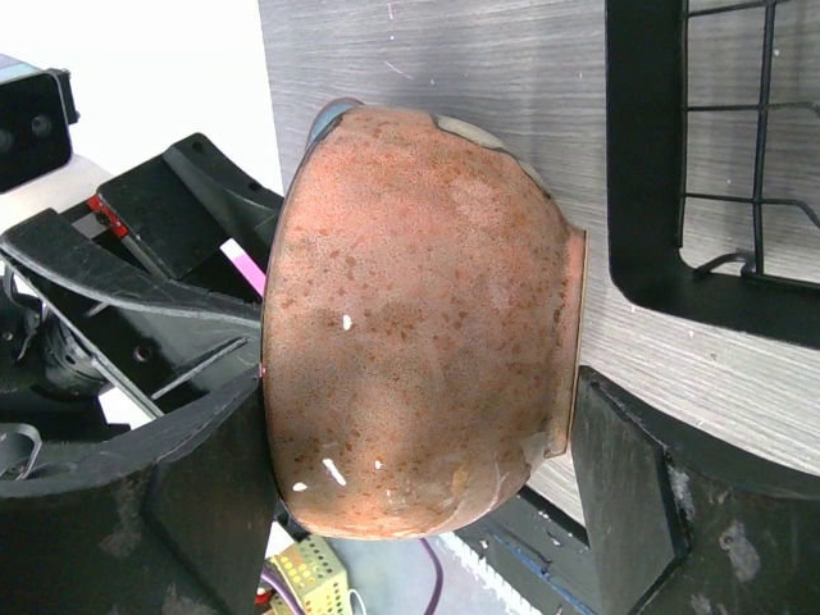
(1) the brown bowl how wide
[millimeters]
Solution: Approximately 69 millimeters
